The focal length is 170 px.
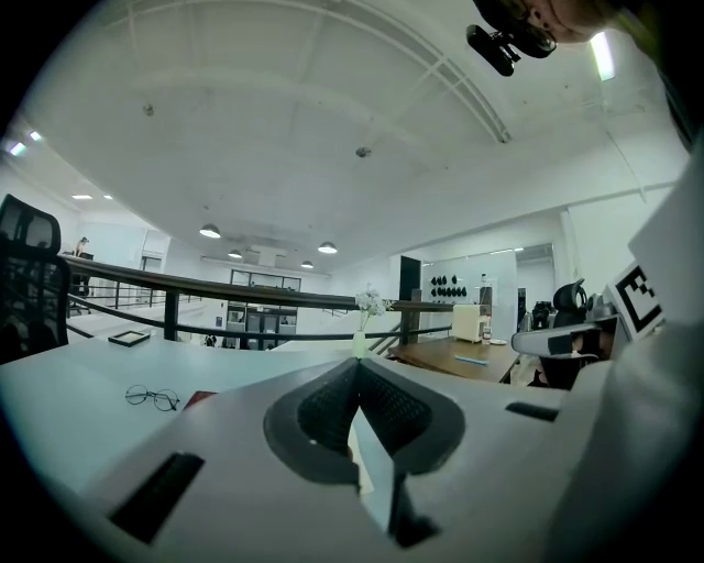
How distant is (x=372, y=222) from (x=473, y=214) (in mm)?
2688

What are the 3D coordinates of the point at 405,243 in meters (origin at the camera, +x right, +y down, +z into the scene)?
(1.054, -0.700, 3.318)

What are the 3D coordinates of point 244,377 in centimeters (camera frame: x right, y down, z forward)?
(-32.3, 29.6, 39.2)

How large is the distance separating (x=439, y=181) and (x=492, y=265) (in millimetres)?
2322

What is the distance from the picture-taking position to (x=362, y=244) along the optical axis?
4.720 meters

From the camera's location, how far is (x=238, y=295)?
2.223ft

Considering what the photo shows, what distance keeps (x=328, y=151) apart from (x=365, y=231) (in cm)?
243.2

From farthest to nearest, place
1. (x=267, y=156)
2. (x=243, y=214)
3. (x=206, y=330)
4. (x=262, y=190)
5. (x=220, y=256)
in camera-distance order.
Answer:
(x=220, y=256) > (x=243, y=214) > (x=262, y=190) > (x=267, y=156) > (x=206, y=330)

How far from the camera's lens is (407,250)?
3.476 meters

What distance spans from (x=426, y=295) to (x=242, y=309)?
23.906 feet

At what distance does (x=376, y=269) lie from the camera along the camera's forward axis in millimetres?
4650

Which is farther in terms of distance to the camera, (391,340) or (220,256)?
(220,256)

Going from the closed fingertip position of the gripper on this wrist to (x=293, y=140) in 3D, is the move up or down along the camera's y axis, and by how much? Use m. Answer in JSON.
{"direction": "up", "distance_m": 2.391}

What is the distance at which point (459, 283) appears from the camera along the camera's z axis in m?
3.969

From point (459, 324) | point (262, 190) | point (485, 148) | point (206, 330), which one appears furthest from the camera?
point (262, 190)

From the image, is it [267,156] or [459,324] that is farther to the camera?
[267,156]

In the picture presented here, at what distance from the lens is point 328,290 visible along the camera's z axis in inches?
256.40

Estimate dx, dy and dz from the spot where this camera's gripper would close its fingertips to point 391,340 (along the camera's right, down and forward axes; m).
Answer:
(0.614, 1.021, 2.572)

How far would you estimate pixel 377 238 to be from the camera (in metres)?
4.151

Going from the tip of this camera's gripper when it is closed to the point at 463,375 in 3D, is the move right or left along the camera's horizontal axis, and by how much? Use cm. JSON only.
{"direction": "right", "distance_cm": 42.0}

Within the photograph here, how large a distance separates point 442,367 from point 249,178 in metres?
4.383

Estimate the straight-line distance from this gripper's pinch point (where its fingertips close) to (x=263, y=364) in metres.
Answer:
0.574

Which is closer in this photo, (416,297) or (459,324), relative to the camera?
(459,324)

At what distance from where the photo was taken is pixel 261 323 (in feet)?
21.721

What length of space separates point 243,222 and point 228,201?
40.19 inches

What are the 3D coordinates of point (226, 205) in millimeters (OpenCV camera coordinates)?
(-3455, -1949, 3605)

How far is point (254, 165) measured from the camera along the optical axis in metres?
2.649
